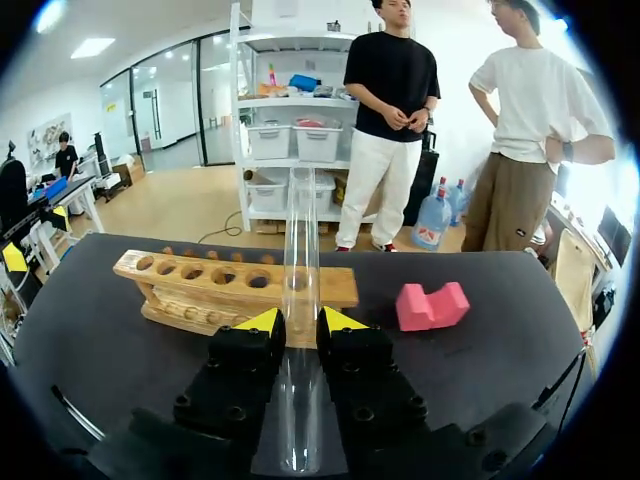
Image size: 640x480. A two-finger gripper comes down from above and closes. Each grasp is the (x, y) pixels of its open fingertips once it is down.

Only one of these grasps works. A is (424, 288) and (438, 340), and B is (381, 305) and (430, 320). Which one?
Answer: A

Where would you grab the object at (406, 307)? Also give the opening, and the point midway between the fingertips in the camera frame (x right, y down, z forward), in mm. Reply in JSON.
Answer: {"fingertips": [[423, 335], [431, 291]], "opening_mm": 74, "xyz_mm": [147, 96, 214]}

